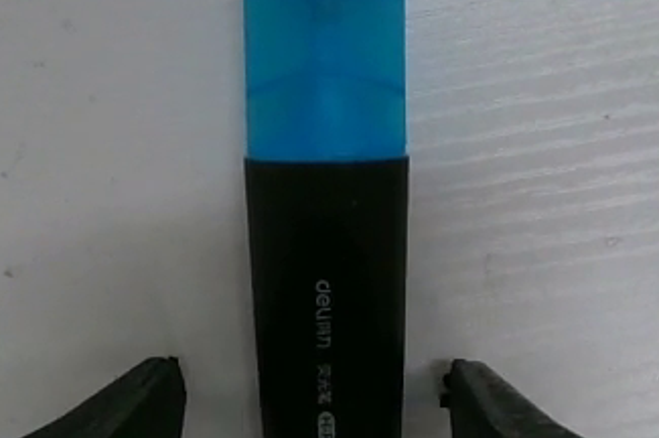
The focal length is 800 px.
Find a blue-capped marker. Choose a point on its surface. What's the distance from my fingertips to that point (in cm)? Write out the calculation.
Where the fingertips would meet: pixel (315, 375), depth: about 14.9 cm
Blue-capped marker: pixel (325, 13), depth: about 12.0 cm
Ahead = object depth - fingertip depth = 12.0 - 14.9 = -2.9 cm
Right of the fingertips: about 0.3 cm
Down from the fingertips: about -5.8 cm
Total distance = sqrt(ahead^2 + right^2 + down^2) = sqrt((-2.9)^2 + 0.3^2 + (-5.8)^2) = 6.5 cm
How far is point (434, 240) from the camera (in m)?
0.145
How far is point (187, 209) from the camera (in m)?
0.144
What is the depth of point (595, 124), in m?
0.140
